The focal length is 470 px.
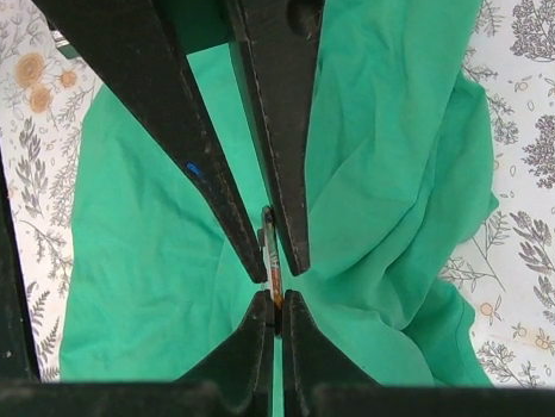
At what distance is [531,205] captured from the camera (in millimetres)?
336

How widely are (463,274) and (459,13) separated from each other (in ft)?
0.651

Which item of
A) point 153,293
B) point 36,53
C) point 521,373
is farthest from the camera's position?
point 36,53

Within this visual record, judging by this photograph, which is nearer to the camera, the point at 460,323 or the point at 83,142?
the point at 460,323

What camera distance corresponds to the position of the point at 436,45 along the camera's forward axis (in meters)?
0.360

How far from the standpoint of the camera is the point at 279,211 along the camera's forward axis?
131 mm

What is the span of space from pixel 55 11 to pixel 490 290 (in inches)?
12.91

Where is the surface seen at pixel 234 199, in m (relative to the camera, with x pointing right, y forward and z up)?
(-0.011, 0.125, 0.002)

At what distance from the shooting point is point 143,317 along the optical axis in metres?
0.404

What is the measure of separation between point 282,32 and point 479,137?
28.1 cm

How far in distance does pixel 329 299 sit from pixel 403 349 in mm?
49

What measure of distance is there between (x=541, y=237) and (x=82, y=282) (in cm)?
38.3

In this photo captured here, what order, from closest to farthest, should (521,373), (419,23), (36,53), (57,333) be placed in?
(521,373)
(419,23)
(57,333)
(36,53)

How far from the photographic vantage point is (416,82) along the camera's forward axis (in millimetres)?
356

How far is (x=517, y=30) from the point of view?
36.5 cm

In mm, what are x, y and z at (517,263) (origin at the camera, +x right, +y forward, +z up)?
(173, 331, -40)

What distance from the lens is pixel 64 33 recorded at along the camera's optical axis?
89mm

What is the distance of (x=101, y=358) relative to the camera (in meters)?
0.410

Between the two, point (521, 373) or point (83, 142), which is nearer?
point (521, 373)

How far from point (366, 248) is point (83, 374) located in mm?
286

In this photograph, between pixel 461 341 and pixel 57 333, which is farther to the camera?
pixel 57 333

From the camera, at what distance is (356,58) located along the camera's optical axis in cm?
38.4

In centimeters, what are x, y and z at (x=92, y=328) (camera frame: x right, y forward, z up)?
(-16.6, 41.5, -10.8)
